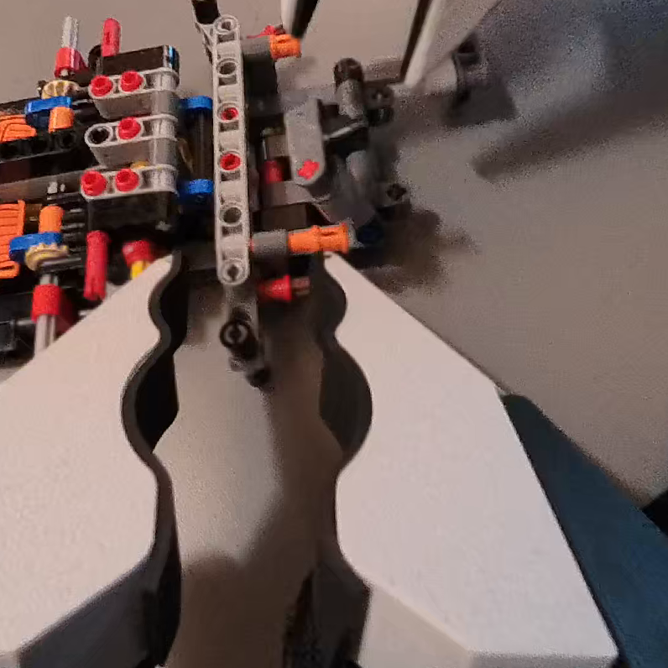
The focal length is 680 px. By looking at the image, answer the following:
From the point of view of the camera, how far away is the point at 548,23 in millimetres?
213

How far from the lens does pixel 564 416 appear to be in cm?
16.8

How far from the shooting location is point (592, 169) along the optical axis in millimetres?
193

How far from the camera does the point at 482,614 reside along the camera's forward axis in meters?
0.068

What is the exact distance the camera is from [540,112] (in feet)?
0.659

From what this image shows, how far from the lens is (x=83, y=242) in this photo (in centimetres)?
16.4

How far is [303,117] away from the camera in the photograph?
0.157 metres

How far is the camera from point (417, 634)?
0.067 meters

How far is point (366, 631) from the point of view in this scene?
0.071 metres
